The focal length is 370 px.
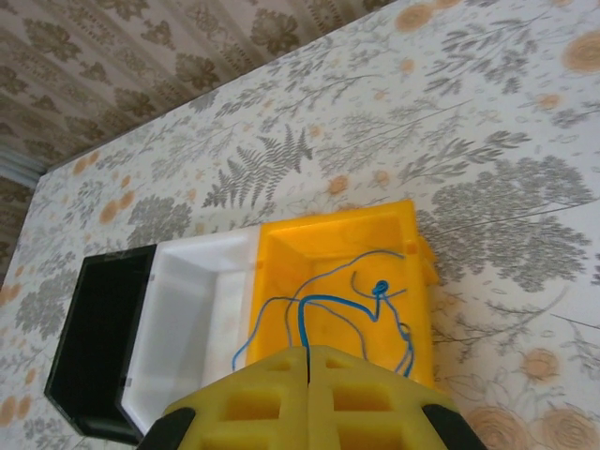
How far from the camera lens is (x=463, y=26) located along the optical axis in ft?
1.19

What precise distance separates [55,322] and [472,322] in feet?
1.81

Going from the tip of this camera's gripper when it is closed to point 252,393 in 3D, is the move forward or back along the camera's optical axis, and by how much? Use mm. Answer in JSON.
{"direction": "back", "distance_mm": 21}

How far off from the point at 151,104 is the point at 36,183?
387 millimetres

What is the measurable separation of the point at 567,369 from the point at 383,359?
118 millimetres

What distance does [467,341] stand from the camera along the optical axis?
0.856ft

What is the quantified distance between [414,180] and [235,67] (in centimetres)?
35.0

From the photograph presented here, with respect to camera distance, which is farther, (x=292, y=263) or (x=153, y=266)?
(x=153, y=266)

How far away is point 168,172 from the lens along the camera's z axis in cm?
52.5

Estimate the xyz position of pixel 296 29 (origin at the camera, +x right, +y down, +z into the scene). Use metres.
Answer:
(-0.008, -0.258, 0.481)

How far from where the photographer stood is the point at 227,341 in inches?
14.21

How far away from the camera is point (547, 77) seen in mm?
303

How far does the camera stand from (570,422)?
21.8cm

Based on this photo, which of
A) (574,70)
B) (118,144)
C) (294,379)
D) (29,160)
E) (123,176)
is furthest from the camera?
(29,160)

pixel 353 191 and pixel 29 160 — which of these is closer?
pixel 353 191

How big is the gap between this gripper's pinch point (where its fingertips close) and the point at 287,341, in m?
0.19

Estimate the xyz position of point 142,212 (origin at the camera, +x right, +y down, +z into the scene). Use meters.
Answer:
(-0.227, -0.018, 0.518)

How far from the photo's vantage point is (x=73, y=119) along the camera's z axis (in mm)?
654

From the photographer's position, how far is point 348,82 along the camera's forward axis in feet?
1.36

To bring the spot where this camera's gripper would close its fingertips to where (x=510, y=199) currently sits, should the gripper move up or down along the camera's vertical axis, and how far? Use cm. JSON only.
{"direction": "up", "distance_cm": 5.5}

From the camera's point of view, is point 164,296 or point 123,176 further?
point 123,176

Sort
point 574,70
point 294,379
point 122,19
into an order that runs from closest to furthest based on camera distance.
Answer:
point 294,379, point 574,70, point 122,19

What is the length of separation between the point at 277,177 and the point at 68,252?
1.304 feet

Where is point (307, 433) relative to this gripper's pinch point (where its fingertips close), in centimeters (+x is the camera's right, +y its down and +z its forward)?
(0.0, -0.2, -3.5)

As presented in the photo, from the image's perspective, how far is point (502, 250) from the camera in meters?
0.27

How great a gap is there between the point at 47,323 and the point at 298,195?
0.44 meters

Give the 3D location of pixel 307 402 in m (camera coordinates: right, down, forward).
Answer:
(0.001, 0.032, 0.065)
